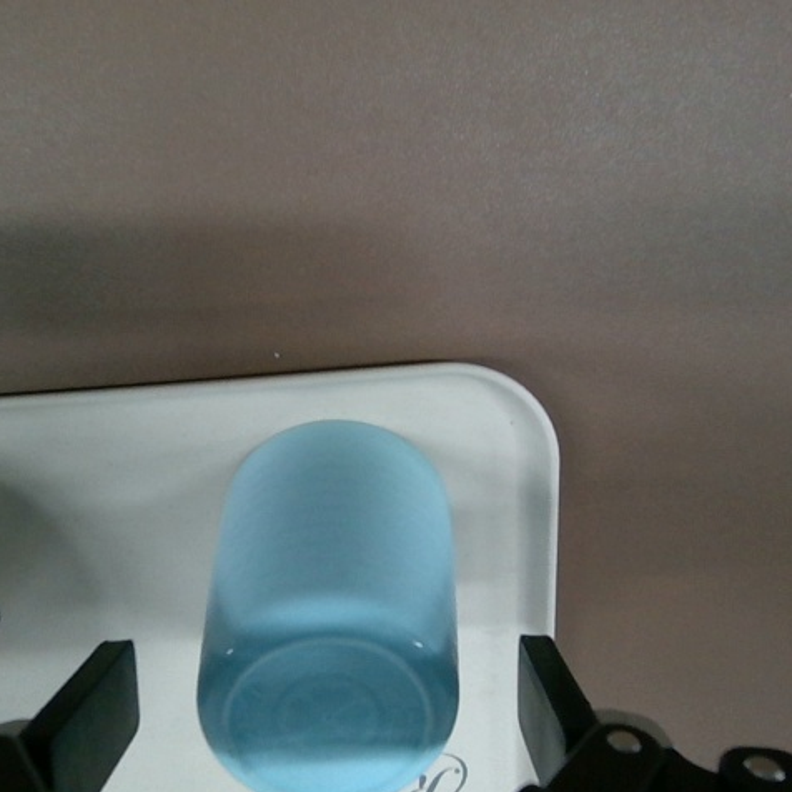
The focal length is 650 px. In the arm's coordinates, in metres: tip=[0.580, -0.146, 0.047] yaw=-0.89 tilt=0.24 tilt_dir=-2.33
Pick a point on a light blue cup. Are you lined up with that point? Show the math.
Light blue cup: pixel (326, 691)
Going straight down, the gripper lands at: (330, 650)
Error right in the image ≈ 0.001 m
Error up in the image ≈ 0.017 m, ignoring height (the point only appears below the landing spot because of the viewpoint)
Image right, in the arm's axes = (cos(yaw), sin(yaw)) = (cos(-0.89), sin(-0.89)) = (0.629, -0.777)
Image up, in the arm's axes = (-sin(yaw), cos(yaw)) = (0.777, 0.629)
Move = error right · image right + error up · image up = 0.001 · (0.629, -0.777) + 0.017 · (0.777, 0.629) = (0.014, 0.010) m
New position = tip + move = (0.580, -0.146) + (0.014, 0.010) = (0.594, -0.136) m
Length of the move = √(0.014² + 0.010²) = 0.017 m
Lined up (within 0.02 m)? 0.017 < 0.02, so yes
